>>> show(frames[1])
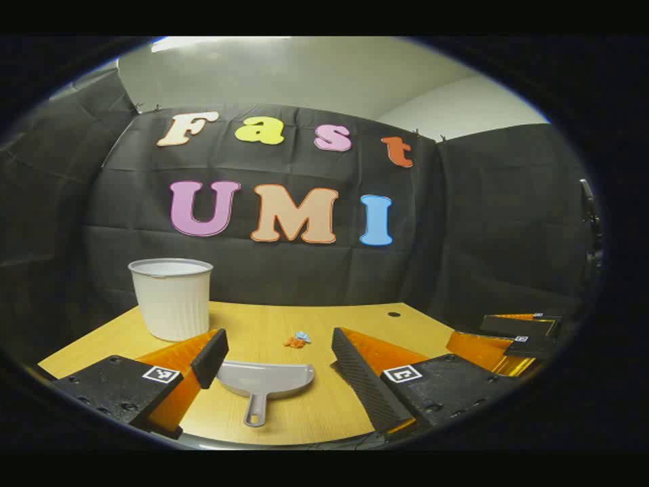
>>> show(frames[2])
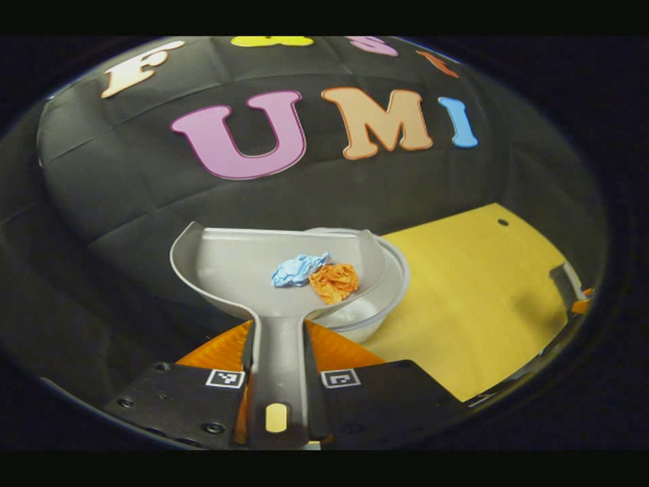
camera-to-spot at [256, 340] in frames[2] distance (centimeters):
10
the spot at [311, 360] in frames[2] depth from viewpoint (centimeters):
8
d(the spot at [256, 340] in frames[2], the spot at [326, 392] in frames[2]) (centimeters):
6
